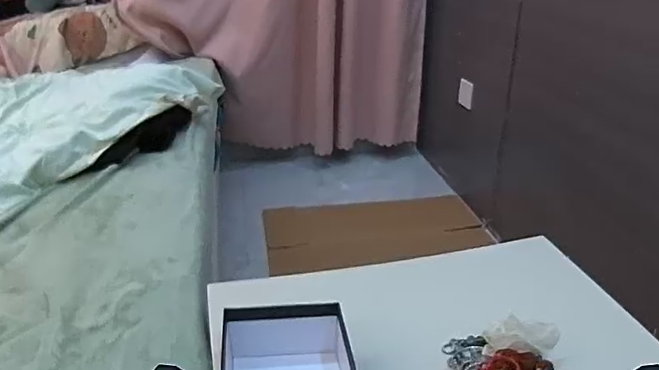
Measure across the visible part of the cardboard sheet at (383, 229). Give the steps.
Actual size ≈ 67.6 cm
Endpoints: (266, 243), (478, 219)
Apparent size = √((478 − 266)² + (243 − 219)²) = 213 px
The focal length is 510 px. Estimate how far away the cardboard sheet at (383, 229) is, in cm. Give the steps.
Depth = focal length × actual size / apparent size = 510 × 67.6 / 213 = 161.9 cm
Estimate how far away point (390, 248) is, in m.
1.47
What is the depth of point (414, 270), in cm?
59.8
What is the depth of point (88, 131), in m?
0.78
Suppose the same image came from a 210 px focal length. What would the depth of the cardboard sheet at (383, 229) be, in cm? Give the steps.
Depth = focal length × actual size / apparent size = 210 × 67.6 / 213 = 66.6 cm
